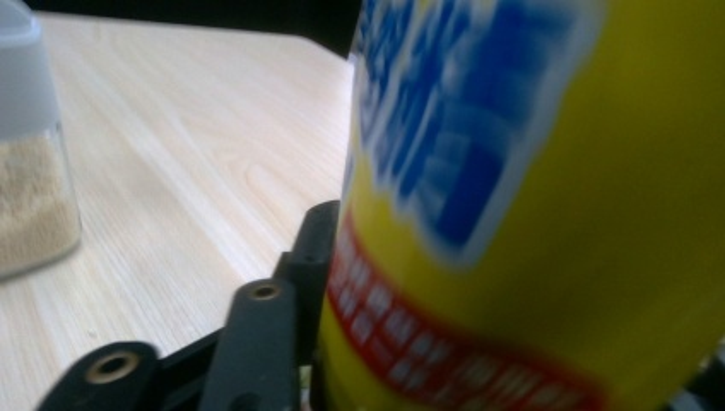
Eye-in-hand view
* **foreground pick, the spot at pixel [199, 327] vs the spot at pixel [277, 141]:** the spot at pixel [199, 327]
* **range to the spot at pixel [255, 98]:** 16 in
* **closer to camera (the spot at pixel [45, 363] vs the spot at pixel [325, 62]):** the spot at pixel [45, 363]
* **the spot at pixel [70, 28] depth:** 17 in
